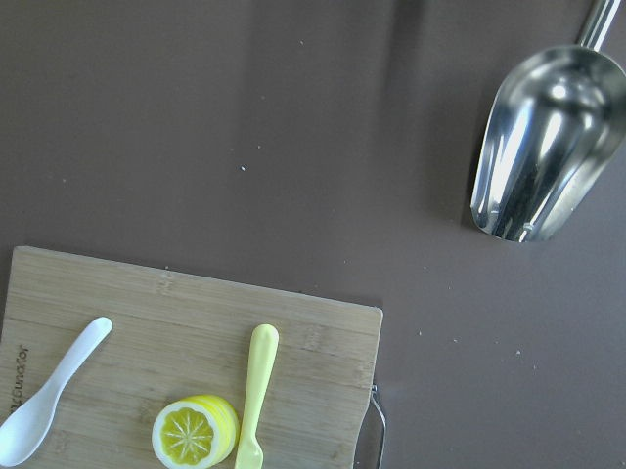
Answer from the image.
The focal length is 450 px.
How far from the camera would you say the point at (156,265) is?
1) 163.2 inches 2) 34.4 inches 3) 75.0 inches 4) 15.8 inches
4
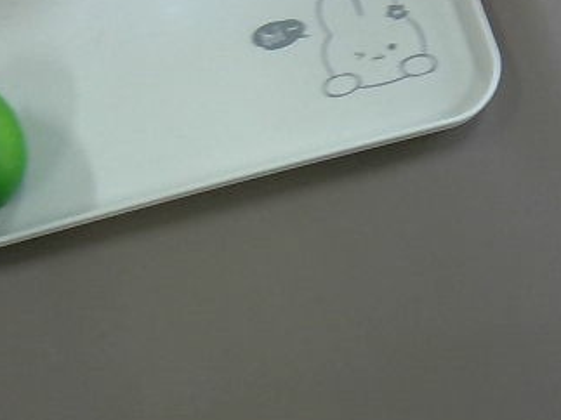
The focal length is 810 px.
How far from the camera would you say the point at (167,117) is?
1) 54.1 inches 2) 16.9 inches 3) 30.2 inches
2
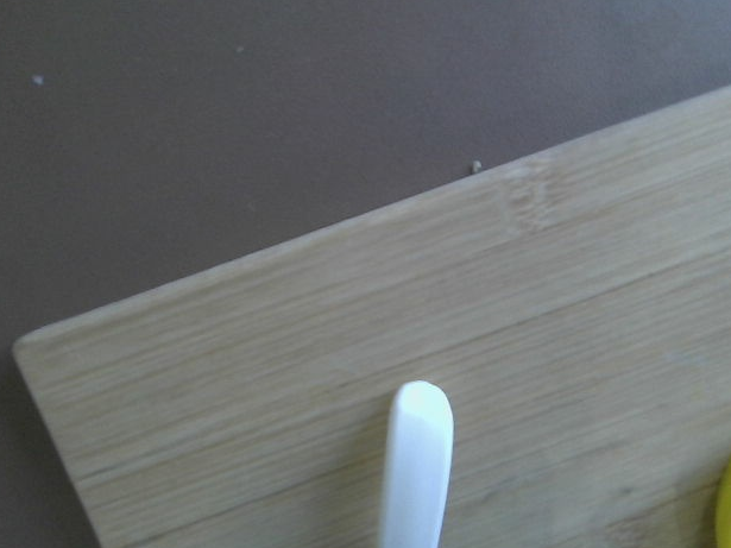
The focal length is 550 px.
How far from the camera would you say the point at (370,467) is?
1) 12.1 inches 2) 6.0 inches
2
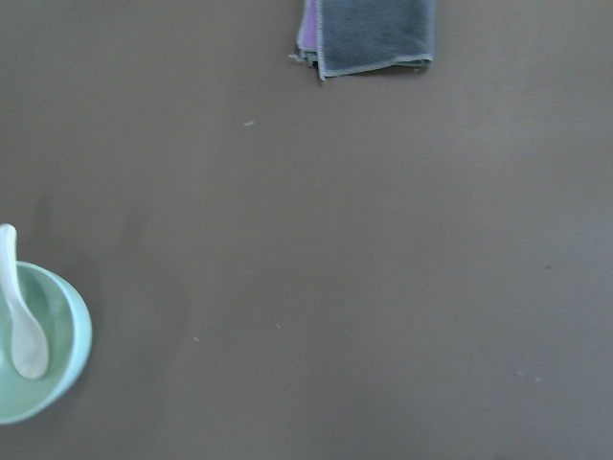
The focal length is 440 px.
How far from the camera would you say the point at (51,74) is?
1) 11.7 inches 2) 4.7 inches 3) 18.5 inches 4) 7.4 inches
3
